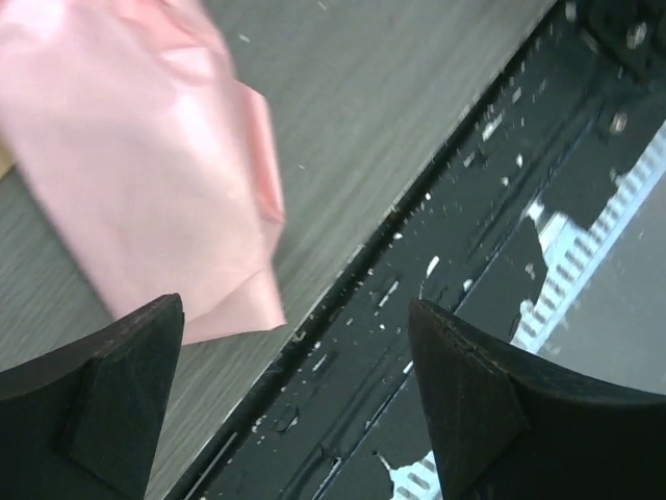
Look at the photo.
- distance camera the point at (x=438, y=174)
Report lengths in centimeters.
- approx. 28 centimeters
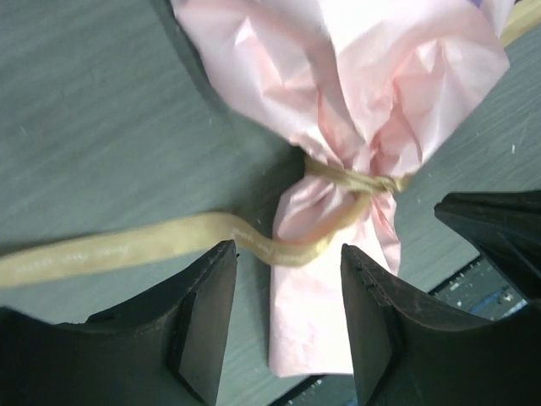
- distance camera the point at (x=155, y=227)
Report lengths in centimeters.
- approx. 24 centimeters
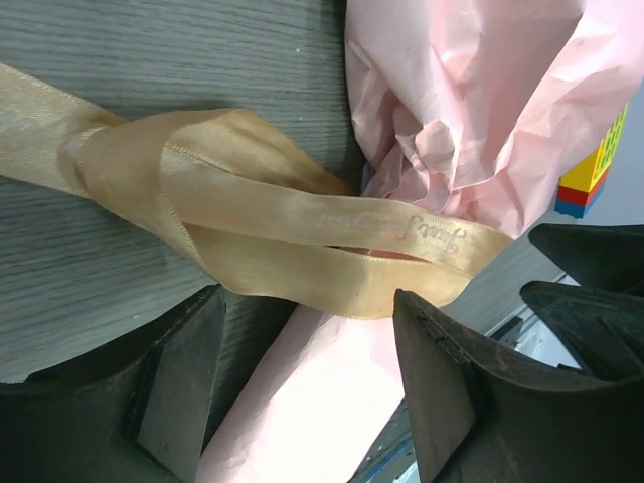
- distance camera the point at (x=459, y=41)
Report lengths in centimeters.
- approx. 17 centimeters
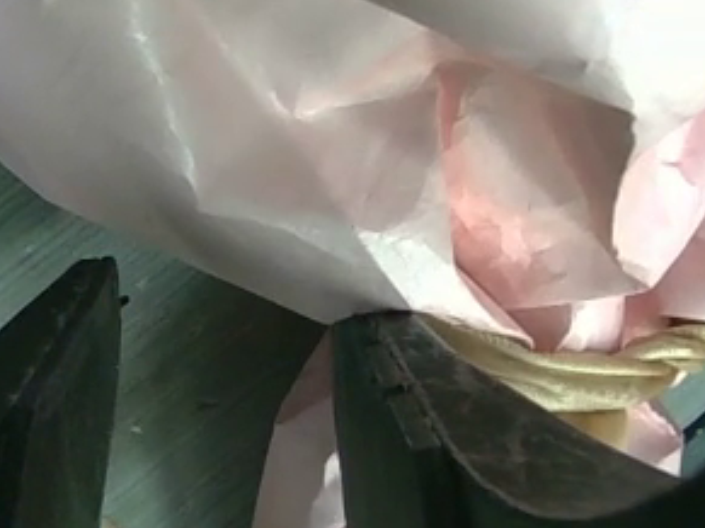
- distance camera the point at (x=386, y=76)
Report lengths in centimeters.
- approx. 11 centimeters
